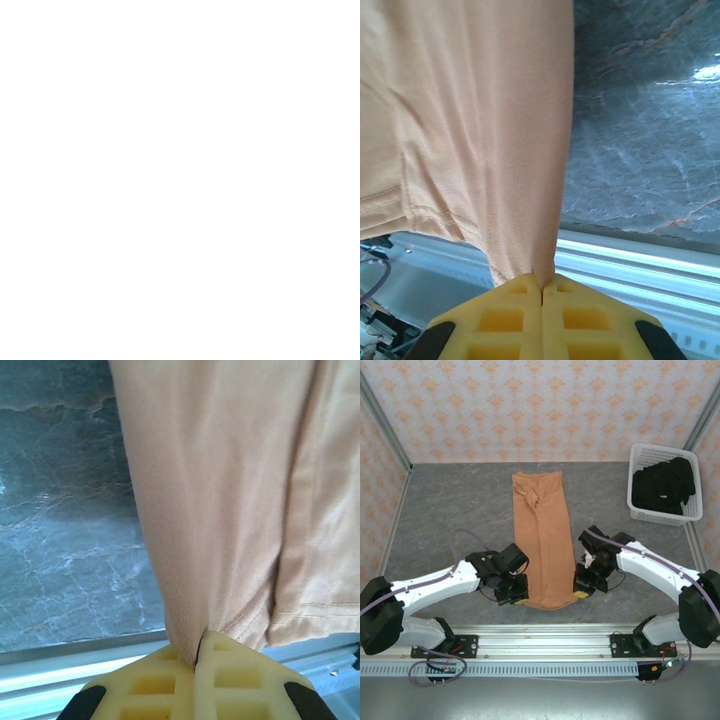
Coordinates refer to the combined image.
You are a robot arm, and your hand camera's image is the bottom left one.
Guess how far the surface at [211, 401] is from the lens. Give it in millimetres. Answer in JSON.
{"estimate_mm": 118}
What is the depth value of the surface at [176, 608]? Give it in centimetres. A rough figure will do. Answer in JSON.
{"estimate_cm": 9}
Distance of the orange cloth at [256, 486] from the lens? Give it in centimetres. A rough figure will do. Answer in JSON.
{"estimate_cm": 15}
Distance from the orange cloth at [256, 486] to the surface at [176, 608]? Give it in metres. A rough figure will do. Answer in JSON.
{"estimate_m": 0.09}
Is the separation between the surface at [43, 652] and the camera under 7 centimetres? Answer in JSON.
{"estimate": false}
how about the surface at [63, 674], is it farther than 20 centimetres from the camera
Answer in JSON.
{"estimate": false}
